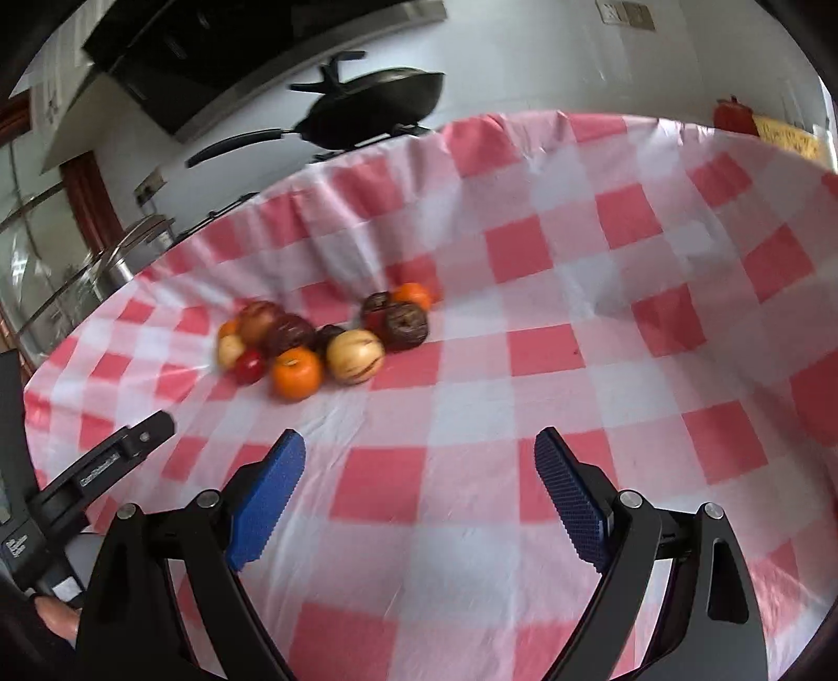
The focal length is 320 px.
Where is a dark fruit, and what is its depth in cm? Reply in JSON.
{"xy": [406, 320], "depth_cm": 27.1}
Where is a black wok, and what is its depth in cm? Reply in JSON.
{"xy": [359, 109], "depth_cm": 40.4}
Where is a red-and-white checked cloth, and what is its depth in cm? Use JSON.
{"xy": [635, 282], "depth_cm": 22.1}
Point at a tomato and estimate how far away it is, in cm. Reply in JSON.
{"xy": [249, 367], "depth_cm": 30.4}
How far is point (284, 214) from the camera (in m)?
0.29
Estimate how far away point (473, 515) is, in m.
0.15
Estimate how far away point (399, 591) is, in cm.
12.8
